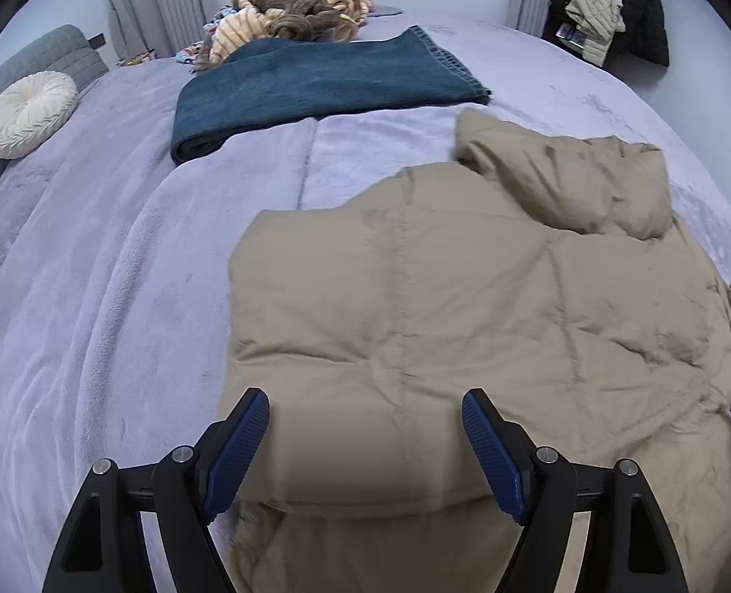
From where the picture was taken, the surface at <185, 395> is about 0.161 m away.
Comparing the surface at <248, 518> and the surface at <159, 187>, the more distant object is the surface at <159, 187>.
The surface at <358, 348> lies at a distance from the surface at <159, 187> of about 0.274 m.
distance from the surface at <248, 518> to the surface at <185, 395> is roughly 0.086 m
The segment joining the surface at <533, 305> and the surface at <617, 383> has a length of 0.076 m.
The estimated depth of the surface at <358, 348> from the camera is 0.149 m.
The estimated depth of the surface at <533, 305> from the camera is 0.158 m.
